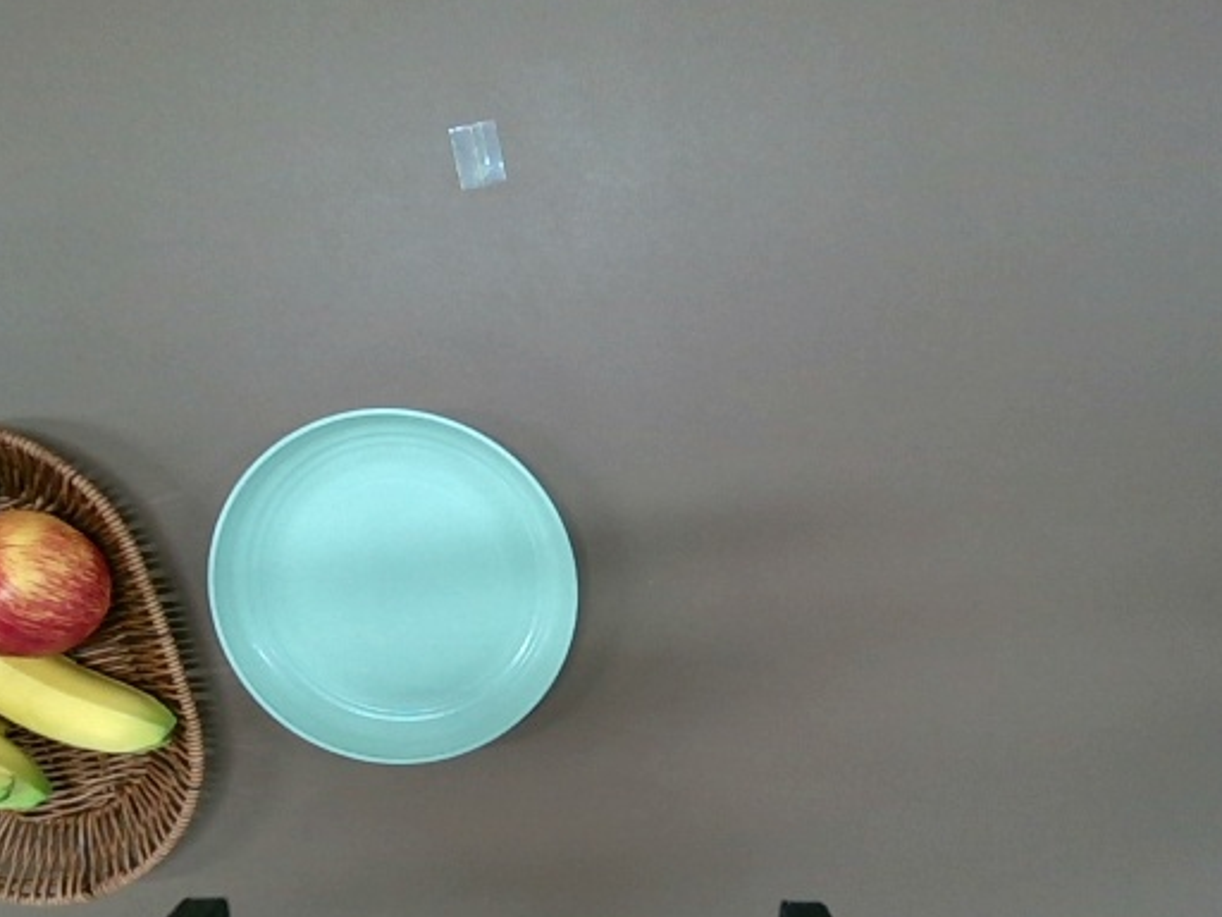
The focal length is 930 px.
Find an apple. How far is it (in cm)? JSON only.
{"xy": [25, 583], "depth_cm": 44.9}
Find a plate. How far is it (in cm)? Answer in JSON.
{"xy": [397, 583], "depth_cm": 51.8}
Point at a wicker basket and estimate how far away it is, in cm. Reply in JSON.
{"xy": [115, 813], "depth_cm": 54.2}
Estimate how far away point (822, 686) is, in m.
0.538
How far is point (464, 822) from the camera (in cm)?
55.8
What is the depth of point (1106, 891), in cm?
56.8
